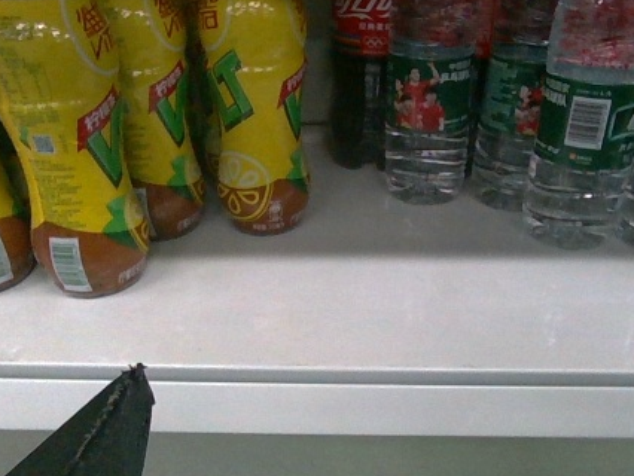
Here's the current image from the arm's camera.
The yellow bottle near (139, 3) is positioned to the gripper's left.
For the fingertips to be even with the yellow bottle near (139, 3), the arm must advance 298 mm.
